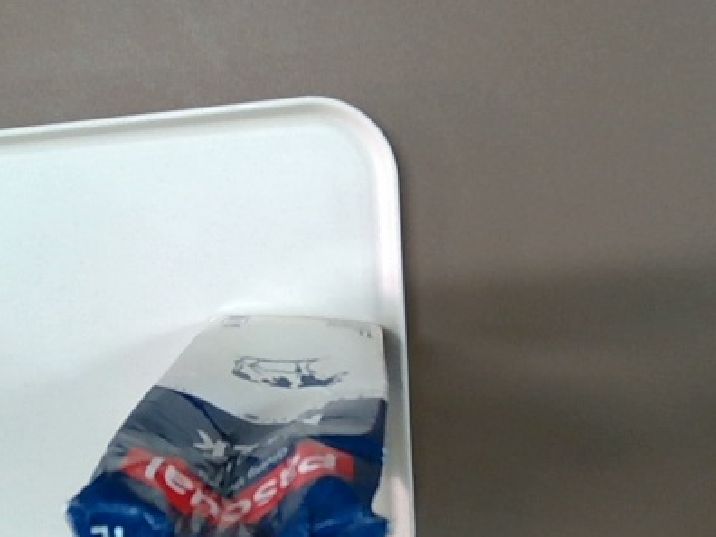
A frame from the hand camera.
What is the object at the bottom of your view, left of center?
A Pascual milk carton
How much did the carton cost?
I can't tell what it cost just by looking at it.
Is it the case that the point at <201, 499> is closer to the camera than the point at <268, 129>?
Yes
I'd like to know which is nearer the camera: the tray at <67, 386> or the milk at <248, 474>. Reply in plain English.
Of the milk at <248, 474> and the tray at <67, 386>, the one nearer the lens is the milk.
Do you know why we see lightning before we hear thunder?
Light travels much faster than sound, so the flash reaches us first.
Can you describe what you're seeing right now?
I see a crumpled blue and white carton with a red label, lying on a white tray with a rounded corner, on a plain brownish-grey surface.
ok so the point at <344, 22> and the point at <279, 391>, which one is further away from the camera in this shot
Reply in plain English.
As for the point at <344, 22> and the point at <279, 391>, the farther away is the point at <344, 22>.
